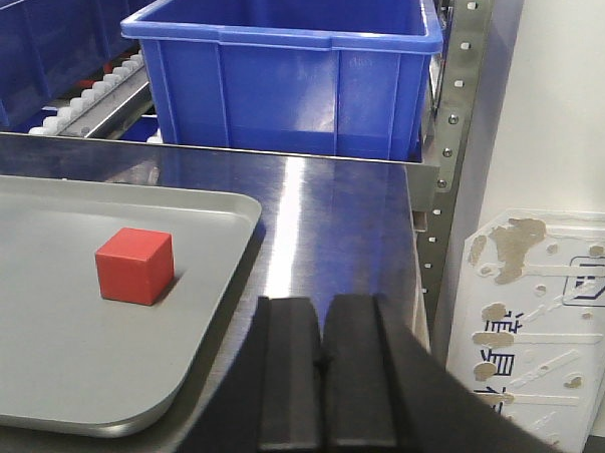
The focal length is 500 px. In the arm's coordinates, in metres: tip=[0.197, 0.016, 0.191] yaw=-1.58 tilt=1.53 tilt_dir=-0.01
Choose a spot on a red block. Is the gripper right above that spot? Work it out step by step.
Red block: pixel (134, 262)
Where the gripper would land: below the picture
Error right in the picture ~ -0.117 m
Error up in the picture ~ 0.174 m
Picture right, in the arm's axes = (cos(yaw), sin(yaw)) = (cos(-1.58), sin(-1.58)) = (-0.009, -1.000)
Picture up, in the arm's axes = (-sin(yaw), cos(yaw)) = (1.000, -0.009)
Move = error right * picture right + error up * picture up = -0.117 * (-0.009, -1.000) + 0.174 * (1.000, -0.009) = (0.175, 0.115) m
Goal = tip + move = (0.197, 0.016) + (0.175, 0.115) = (0.372, 0.131) m
Length of the move = sqrt(0.175**2 + 0.115**2) = 0.209 m
Lined up (within 0.02 m)? 0.209 >= 0.02, so no
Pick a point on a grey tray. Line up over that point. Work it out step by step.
Grey tray: pixel (94, 367)
Where the gripper would land: below the picture
Error right in the picture ~ -0.137 m
Error up in the picture ~ 0.138 m
Picture right, in the arm's axes = (cos(yaw), sin(yaw)) = (cos(-1.58), sin(-1.58)) = (-0.009, -1.000)
Picture up, in the arm's axes = (-sin(yaw), cos(yaw)) = (1.000, -0.009)
Move = error right * picture right + error up * picture up = -0.137 * (-0.009, -1.000) + 0.138 * (1.000, -0.009) = (0.139, 0.136) m
Goal = tip + move = (0.197, 0.016) + (0.139, 0.136) = (0.336, 0.152) m
Length of the move = sqrt(0.139**2 + 0.136**2) = 0.194 m
Already lined up (within 0.02 m)? 0.194 >= 0.02, so no
